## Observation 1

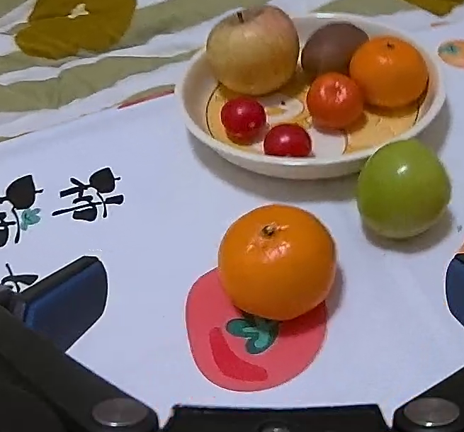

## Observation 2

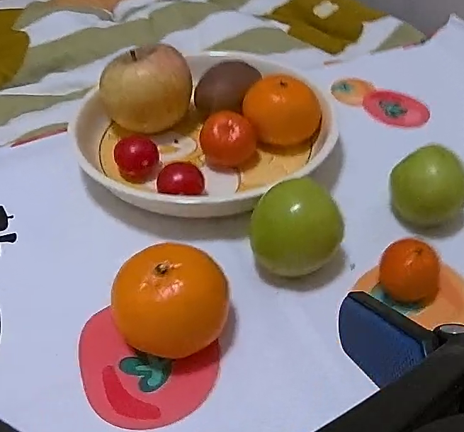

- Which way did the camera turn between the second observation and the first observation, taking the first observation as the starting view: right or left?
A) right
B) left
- A
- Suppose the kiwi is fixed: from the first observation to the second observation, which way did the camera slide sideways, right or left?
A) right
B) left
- A
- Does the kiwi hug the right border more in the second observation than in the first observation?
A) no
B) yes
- A
